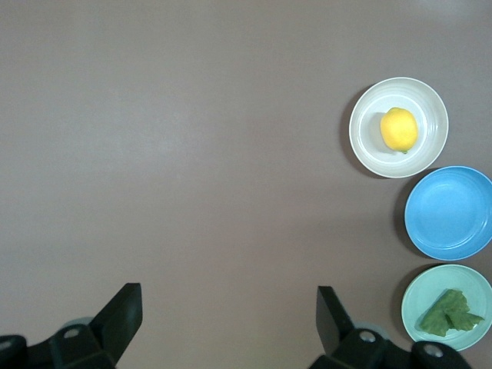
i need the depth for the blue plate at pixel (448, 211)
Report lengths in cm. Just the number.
61.9
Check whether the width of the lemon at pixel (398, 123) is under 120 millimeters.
yep
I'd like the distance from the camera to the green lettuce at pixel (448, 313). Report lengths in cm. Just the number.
63.0
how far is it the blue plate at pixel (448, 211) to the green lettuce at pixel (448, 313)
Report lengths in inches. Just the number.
8.6
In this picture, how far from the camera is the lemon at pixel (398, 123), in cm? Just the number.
54.7
